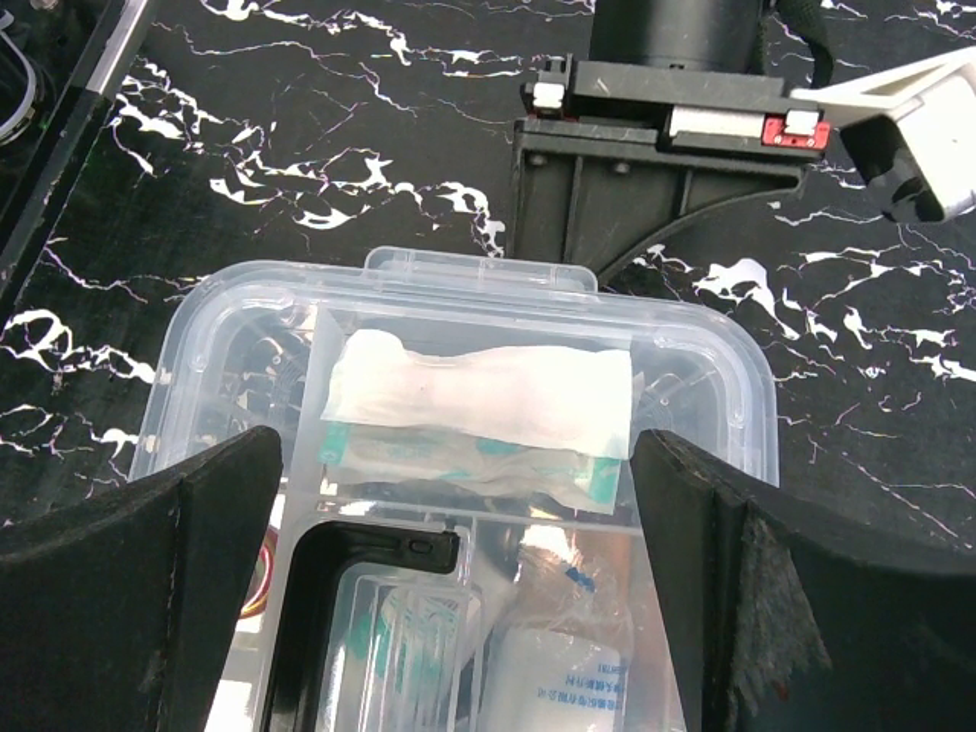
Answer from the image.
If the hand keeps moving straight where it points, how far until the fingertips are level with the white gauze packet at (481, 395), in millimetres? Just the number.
20

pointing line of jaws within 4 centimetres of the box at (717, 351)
No

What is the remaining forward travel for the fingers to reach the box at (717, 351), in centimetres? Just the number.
2.6

